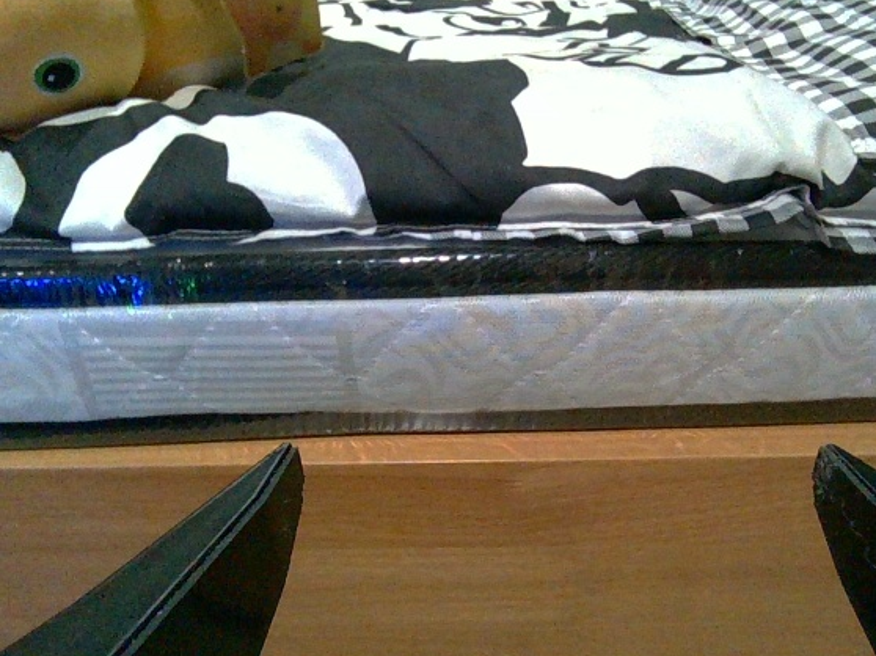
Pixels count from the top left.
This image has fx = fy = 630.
Query: how much do i slide the jaws over and up or down so they're lined up on the tag located at [272, 8]
1) 125mm to the left, 53mm down
2) 125mm to the right, 53mm down
3) 125mm to the left, 53mm up
4) 125mm to the right, 53mm up
Result: 3
Query: my fingertips and the plush animal located at [80, 38], less than 600mm apart?
1) No
2) Yes
Result: 2
Query: With 110mm more along my pointing direction, would I still be short of the tag located at [272, 8]?
1) Yes
2) No
Result: 1
